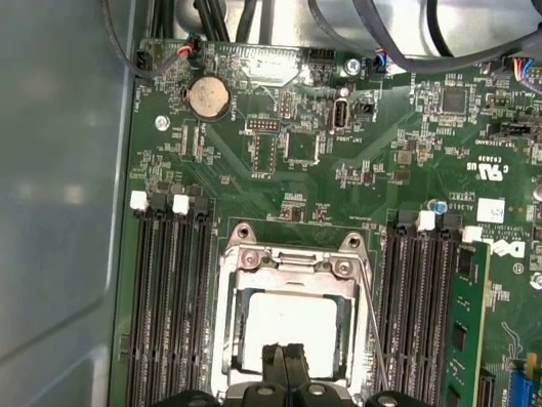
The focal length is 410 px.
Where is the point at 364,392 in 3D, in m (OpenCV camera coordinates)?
(0.047, 0.094, 0.206)

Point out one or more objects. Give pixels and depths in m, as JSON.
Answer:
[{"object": "green memory stick", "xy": [466, 327], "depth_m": 0.184}]

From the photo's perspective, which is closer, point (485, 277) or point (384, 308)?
point (485, 277)

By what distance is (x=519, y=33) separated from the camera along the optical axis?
0.707 feet

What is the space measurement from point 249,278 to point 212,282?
0.020m

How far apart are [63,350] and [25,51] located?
11.4 centimetres

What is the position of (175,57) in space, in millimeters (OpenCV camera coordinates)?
(-45, -68, 187)

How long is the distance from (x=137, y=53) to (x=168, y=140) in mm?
45

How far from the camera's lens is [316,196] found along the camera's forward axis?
206 mm

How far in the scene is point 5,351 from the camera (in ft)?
0.414

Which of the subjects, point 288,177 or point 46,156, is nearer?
point 46,156

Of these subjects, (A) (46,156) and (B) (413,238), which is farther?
(B) (413,238)

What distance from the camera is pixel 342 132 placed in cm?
20.5

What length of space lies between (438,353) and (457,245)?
5.4 cm

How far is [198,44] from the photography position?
0.191m

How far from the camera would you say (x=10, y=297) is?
0.415ft

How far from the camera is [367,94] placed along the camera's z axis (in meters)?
0.205

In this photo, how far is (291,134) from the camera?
20.6 cm
